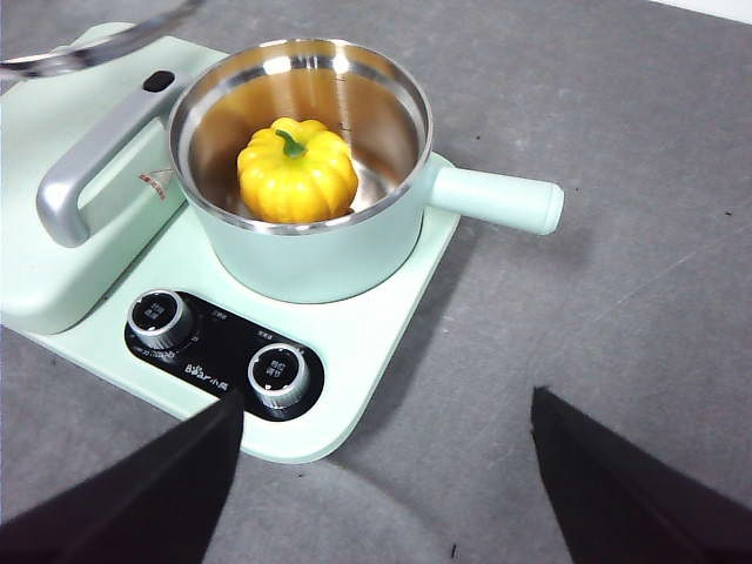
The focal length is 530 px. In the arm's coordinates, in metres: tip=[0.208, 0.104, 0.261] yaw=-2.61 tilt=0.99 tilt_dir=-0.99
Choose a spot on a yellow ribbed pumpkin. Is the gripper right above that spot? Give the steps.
Yellow ribbed pumpkin: pixel (296, 168)
Going straight down, the gripper lands at: (407, 563)
Offset right in the picture ~ -0.068 m
Offset up in the picture ~ 0.213 m
Picture right, in the arm's axes = (cos(yaw), sin(yaw)) = (cos(-2.61), sin(-2.61)) = (-0.862, -0.507)
Picture up, in the arm's axes = (-sin(yaw), cos(yaw)) = (0.507, -0.862)
Move = offset right * picture right + offset up * picture up = -0.068 * (-0.862, -0.507) + 0.213 * (0.507, -0.862) = (0.167, -0.149) m
Goal = tip + move = (0.208, 0.104) + (0.167, -0.149) = (0.375, -0.045) m
Distance to move = sqrt(0.167**2 + (-0.149)**2) = 0.224 m
Lined up (within 0.02 m)? 0.224 >= 0.02, so no
